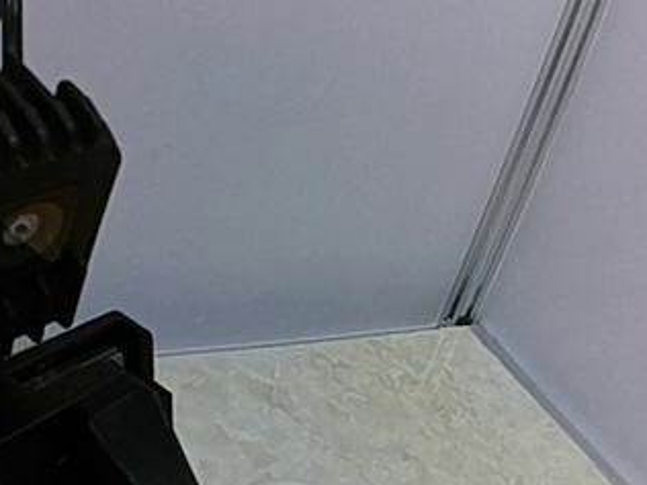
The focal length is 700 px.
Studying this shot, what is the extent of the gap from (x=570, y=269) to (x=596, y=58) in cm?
23.5

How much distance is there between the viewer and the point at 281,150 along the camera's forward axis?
648mm

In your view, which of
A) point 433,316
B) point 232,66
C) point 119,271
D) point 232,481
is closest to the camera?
point 232,481

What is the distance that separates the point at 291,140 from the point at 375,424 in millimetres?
278

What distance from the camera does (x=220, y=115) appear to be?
60.0 centimetres

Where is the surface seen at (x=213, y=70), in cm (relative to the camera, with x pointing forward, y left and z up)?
(57.3, 9.3, 14.4)

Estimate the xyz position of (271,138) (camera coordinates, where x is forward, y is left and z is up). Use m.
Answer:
(0.636, 0.048, 0.095)

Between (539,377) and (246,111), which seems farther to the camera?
(539,377)

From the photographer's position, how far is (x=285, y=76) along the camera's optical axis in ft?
1.996

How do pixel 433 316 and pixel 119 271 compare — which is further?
pixel 433 316

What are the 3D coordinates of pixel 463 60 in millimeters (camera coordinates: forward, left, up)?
(688, -142, 187)

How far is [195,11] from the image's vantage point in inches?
21.18

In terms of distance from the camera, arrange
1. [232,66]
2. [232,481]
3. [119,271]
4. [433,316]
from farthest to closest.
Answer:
1. [433,316]
2. [119,271]
3. [232,66]
4. [232,481]

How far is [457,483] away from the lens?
595 mm

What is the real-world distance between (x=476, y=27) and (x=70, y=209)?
62.8 cm

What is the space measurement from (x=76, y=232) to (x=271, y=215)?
1.852 feet

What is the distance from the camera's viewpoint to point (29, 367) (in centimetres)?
16.1

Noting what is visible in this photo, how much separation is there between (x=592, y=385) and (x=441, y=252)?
0.240 metres

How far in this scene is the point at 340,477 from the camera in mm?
568

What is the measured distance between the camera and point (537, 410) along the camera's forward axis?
720 millimetres

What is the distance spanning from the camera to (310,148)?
66.1 cm

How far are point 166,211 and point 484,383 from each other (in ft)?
1.264

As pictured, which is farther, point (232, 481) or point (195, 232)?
point (195, 232)
